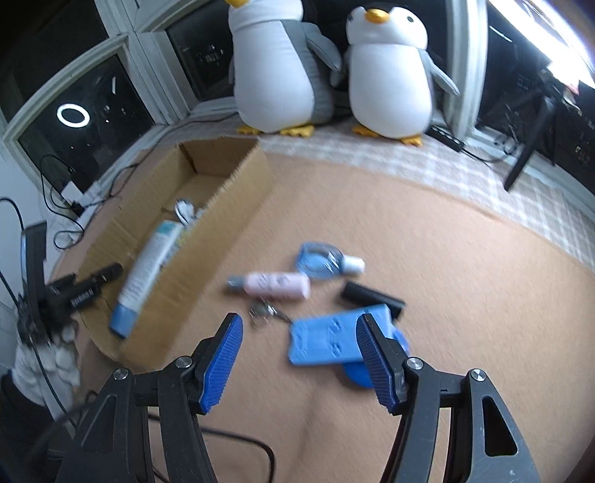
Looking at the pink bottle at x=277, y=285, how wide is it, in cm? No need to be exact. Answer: Around 2 centimeters, I'd say.
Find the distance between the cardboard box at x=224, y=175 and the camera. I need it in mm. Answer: It's 299 millimeters away.
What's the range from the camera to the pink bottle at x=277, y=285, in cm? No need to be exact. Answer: Maybe 18 centimeters.
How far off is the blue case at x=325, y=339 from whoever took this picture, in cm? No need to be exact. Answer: Depth: 16 centimeters.
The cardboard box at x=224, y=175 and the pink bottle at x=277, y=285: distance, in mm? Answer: Around 203 millimeters.
